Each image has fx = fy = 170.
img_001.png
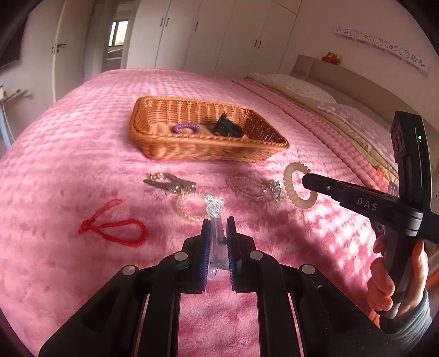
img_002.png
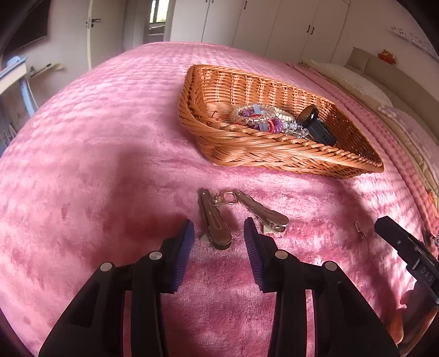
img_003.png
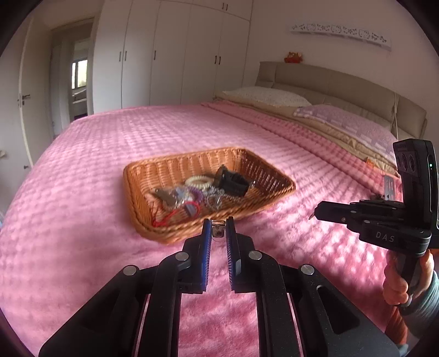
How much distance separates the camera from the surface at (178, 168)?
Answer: 0.346 m.
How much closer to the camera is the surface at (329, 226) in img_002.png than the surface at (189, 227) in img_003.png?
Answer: 0.045 m.
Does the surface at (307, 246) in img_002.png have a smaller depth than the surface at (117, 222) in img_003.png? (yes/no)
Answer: Yes.
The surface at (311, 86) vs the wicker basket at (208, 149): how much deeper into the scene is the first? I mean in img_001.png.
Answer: 0.766 m.
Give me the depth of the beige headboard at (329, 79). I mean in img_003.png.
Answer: 1.070 m.
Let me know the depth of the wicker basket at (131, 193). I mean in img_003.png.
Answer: 0.222 m.
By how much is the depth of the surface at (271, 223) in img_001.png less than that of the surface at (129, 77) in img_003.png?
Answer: 1.226 m.
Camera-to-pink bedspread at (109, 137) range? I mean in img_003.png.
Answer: 0.551 m.
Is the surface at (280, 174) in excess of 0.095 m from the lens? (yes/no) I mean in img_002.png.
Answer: Yes.
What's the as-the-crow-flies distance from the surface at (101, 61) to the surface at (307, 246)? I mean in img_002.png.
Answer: 2.616 m.
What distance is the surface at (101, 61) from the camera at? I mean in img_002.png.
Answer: 1.369 m.
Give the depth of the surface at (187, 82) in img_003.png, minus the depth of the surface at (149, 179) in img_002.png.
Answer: 1.718 m.
